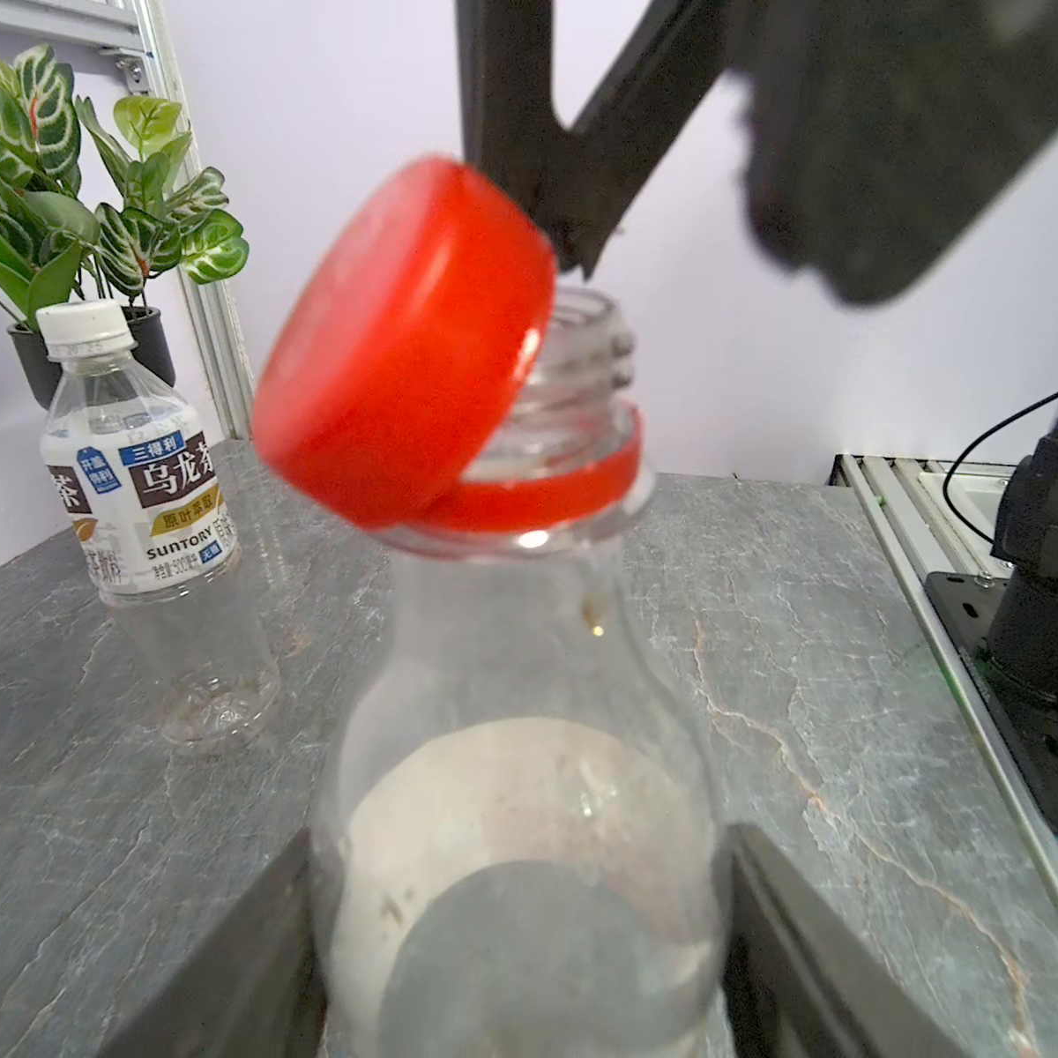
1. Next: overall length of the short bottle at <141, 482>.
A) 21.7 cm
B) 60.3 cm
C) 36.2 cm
A
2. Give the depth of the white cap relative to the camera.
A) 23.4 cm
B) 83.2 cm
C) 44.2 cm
A
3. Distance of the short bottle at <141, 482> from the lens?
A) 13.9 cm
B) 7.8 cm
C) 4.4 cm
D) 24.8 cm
D
